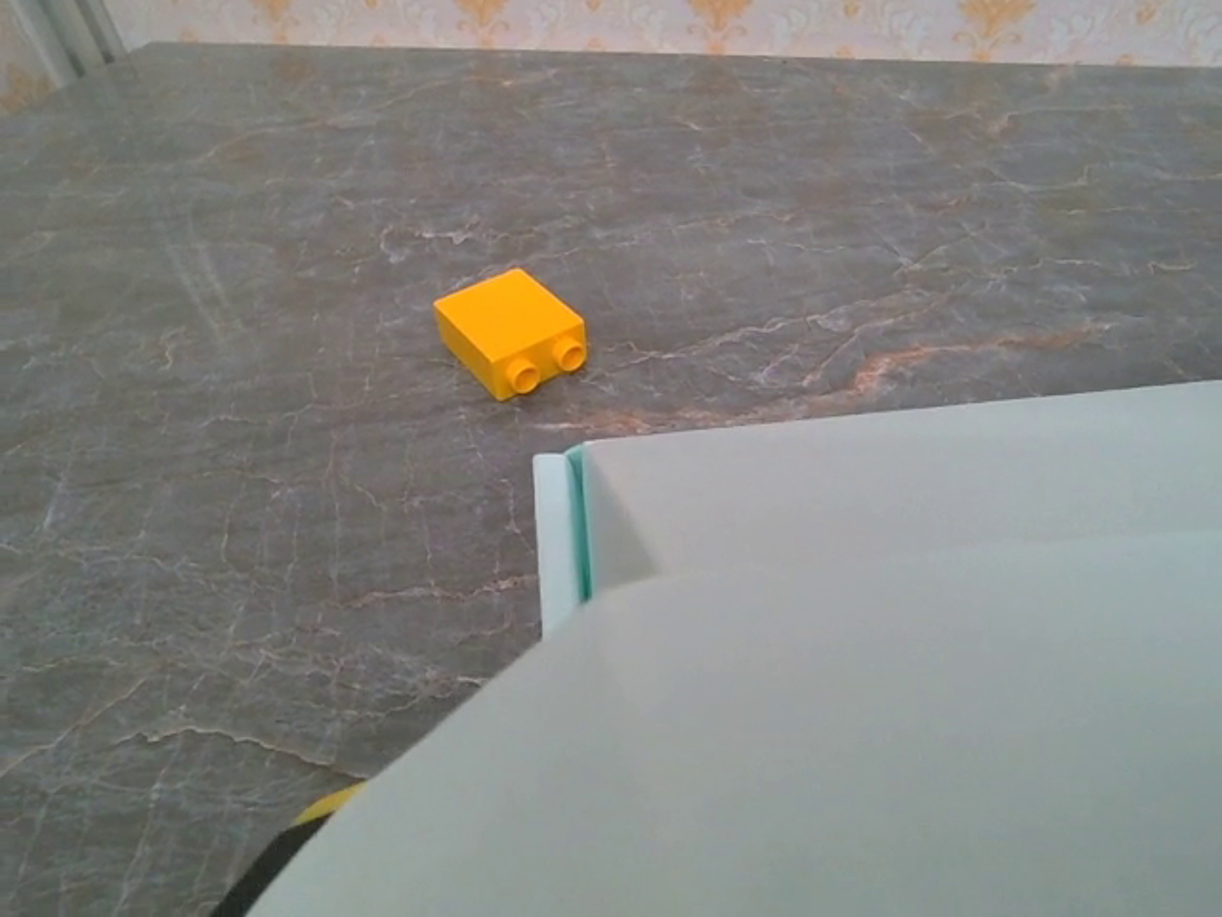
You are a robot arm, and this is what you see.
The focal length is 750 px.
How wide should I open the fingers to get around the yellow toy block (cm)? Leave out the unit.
3.6
